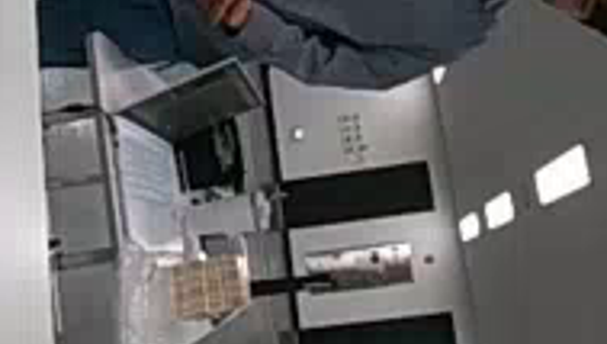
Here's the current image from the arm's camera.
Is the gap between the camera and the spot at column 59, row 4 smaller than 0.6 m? no
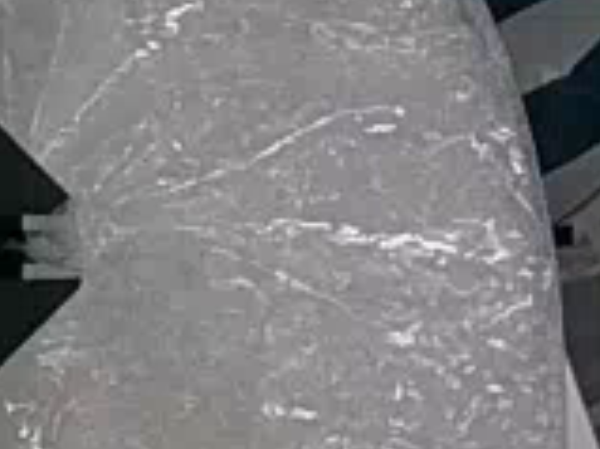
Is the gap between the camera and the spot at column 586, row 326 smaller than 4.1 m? yes
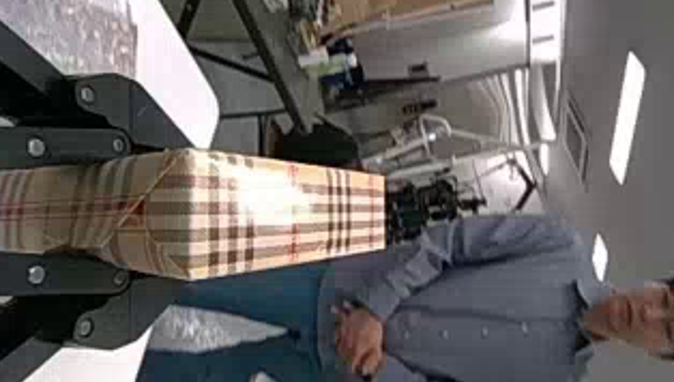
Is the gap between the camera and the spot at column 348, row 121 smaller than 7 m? yes
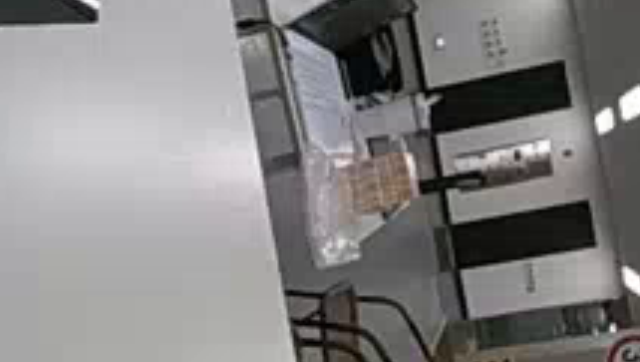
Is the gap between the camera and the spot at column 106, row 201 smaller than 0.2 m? no
